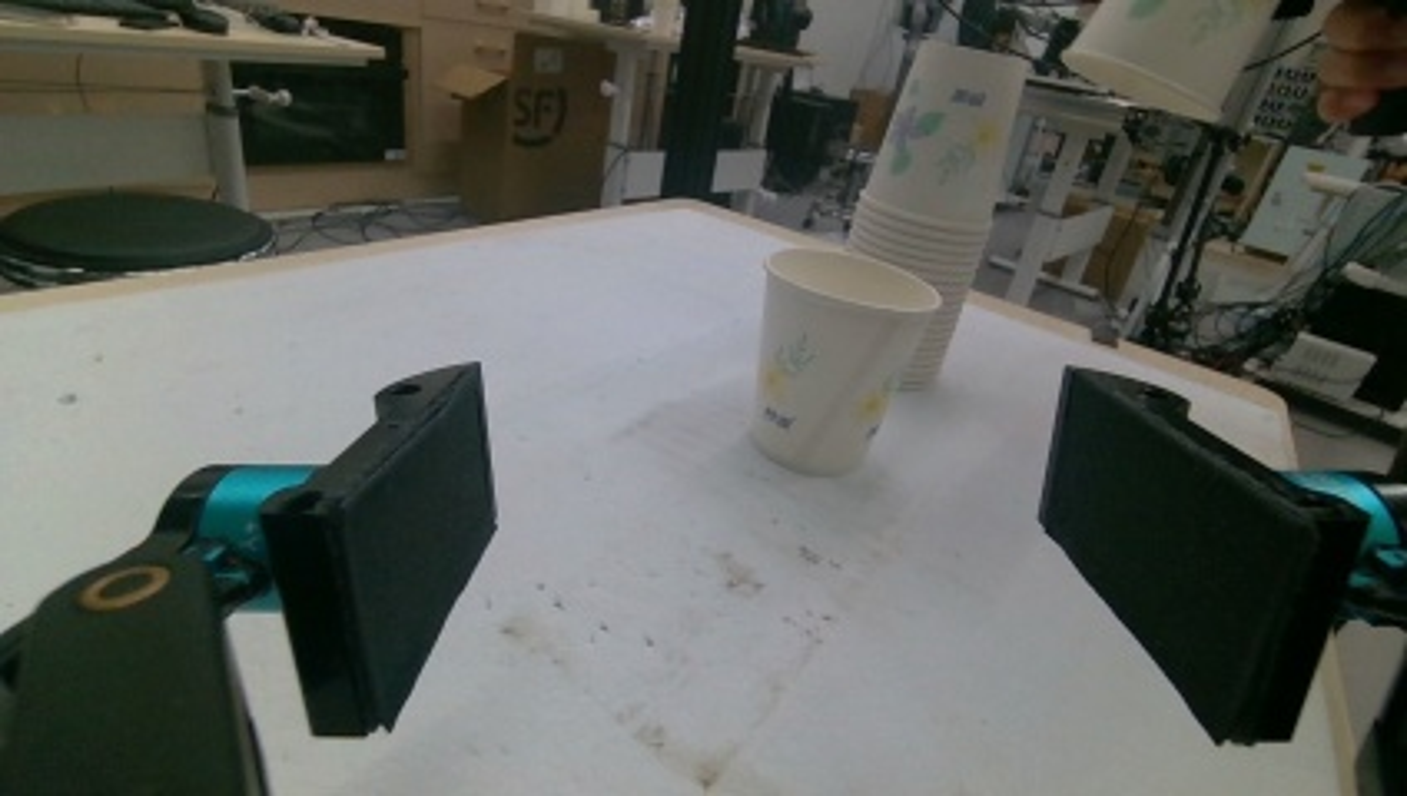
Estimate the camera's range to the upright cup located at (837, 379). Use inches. 11.2 inches, roughly.
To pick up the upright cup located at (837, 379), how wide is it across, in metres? I'd put it at 0.059 metres.
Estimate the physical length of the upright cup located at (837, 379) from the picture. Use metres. close to 0.100 metres
